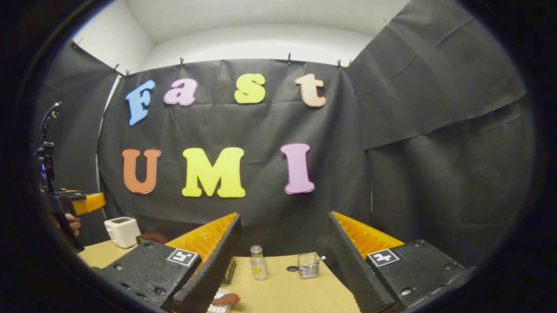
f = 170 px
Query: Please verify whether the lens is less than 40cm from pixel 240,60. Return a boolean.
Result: false
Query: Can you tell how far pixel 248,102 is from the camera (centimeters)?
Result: 94.3
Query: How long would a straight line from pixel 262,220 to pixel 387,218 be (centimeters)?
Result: 66.2
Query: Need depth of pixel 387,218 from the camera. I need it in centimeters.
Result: 70.0
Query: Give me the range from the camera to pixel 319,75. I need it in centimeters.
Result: 105.0
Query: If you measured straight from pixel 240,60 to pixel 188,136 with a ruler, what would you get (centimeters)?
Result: 70.6
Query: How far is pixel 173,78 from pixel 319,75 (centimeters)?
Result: 105.6
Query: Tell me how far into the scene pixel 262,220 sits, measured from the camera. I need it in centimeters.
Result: 82.5
